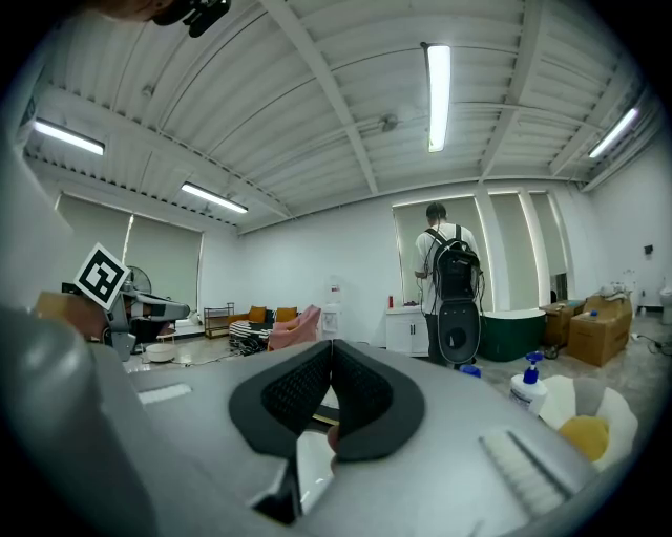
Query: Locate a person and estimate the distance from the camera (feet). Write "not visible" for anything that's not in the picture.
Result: [426, 250], 3.9 ft
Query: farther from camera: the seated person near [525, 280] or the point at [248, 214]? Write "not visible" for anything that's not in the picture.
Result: not visible
